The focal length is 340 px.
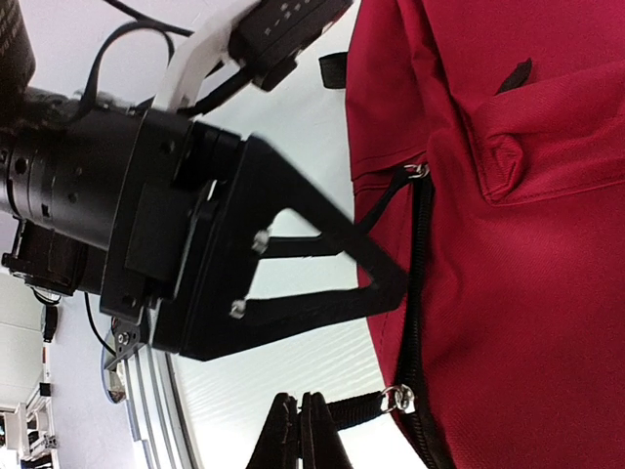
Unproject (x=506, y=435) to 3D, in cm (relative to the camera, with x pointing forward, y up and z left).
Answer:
(11.4, -9.0, -9.0)

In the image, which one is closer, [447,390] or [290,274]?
[447,390]

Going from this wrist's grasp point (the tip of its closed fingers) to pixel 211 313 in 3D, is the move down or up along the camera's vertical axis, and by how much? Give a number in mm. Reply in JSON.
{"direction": "up", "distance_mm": 29}

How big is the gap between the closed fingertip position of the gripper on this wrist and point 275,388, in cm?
13.9

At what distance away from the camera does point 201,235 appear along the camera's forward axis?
0.278 ft

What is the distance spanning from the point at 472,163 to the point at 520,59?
0.249 feet

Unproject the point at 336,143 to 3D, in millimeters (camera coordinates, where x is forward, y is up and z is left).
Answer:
(252, 71, -24)

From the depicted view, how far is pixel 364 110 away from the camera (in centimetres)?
21.6

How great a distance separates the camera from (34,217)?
0.332 ft

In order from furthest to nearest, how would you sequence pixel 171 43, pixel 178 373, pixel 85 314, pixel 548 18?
pixel 85 314, pixel 171 43, pixel 178 373, pixel 548 18

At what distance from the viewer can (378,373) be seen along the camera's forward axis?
0.18 m

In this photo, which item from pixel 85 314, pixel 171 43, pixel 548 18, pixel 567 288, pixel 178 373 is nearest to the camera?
pixel 567 288

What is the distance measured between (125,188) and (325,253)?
0.12 m

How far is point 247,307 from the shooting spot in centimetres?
10.1

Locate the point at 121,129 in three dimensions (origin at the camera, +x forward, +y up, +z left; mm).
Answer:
(102, 37, 64)

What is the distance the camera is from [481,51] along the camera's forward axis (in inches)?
6.44

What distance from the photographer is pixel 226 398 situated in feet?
0.80

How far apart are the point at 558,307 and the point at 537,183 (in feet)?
0.20

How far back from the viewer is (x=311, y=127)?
0.27 metres

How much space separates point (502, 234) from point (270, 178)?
0.388ft

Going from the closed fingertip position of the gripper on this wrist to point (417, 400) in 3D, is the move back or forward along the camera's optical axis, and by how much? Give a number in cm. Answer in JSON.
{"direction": "forward", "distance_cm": 4.6}

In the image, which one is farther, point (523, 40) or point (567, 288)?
point (523, 40)

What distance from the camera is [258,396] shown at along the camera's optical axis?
0.23 metres

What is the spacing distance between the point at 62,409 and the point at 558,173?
2.478 ft

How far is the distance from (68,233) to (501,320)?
0.610 feet

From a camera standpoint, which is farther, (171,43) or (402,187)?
(171,43)

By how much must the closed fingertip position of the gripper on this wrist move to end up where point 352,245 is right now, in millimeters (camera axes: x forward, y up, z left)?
(12, 48, -13)
